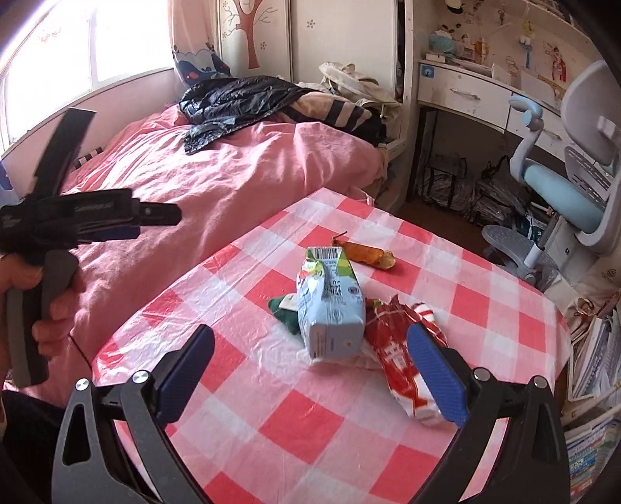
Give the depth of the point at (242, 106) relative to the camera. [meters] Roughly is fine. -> 0.61 m
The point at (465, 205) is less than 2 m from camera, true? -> yes
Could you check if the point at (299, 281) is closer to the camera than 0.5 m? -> yes
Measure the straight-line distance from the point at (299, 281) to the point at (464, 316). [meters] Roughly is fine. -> 0.20 m
